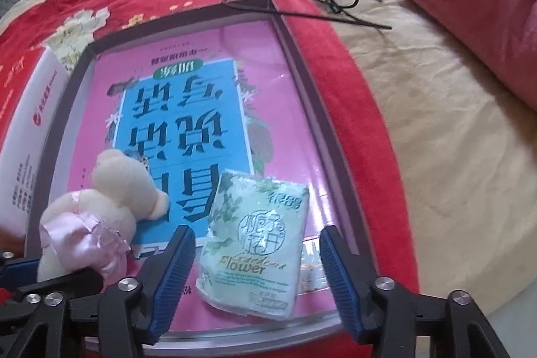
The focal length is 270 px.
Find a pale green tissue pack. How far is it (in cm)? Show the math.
Pixel: (251, 251)
Opposite edges: (206, 237), (301, 254)
Size in the image = sqrt((301 - 206)^2 + (254 - 237)^2) = 97 px
True size: about 5.2 cm
Depth = focal length * true size / size in the image = 270 * 5.2 / 97 = 14.5 cm
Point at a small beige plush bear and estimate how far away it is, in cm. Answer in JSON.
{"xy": [88, 227], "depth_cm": 12.1}
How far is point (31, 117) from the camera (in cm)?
16.3
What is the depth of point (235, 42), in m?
0.260
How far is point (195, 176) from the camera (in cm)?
18.7
